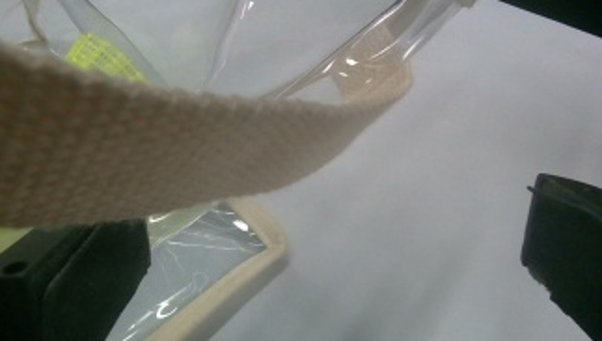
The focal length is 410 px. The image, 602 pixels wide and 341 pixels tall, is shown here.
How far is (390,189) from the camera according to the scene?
0.232 metres

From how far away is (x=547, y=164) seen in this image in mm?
280

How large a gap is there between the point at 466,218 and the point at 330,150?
17.0 cm

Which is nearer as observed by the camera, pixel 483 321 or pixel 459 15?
pixel 483 321

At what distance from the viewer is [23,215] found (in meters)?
0.044

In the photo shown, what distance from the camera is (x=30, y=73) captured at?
0.107 ft

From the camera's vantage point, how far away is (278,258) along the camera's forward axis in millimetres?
182

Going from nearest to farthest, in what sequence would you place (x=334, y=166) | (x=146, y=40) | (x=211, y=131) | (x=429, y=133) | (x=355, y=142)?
(x=211, y=131) < (x=334, y=166) < (x=355, y=142) < (x=429, y=133) < (x=146, y=40)

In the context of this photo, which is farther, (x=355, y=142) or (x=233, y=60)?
(x=233, y=60)

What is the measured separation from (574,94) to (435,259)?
0.909 ft

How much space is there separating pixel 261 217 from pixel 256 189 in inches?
4.93

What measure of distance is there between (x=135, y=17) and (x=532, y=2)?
21.67 inches

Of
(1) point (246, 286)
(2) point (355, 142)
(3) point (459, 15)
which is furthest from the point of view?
(3) point (459, 15)

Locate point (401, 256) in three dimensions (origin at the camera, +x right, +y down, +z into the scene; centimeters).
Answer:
(4.9, 4.2, 19.9)

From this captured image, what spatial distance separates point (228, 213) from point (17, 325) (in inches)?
5.37

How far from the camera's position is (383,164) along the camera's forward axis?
0.247 meters

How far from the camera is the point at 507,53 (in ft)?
1.345

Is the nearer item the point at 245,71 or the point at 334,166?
the point at 334,166

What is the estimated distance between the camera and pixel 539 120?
0.323 metres

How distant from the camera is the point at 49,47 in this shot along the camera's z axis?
0.916 ft

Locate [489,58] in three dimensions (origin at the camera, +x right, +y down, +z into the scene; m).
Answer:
(0.182, -0.108, 0.391)

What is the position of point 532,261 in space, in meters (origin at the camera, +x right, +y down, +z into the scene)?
(0.048, 0.019, 0.085)

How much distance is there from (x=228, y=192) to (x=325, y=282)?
0.122m
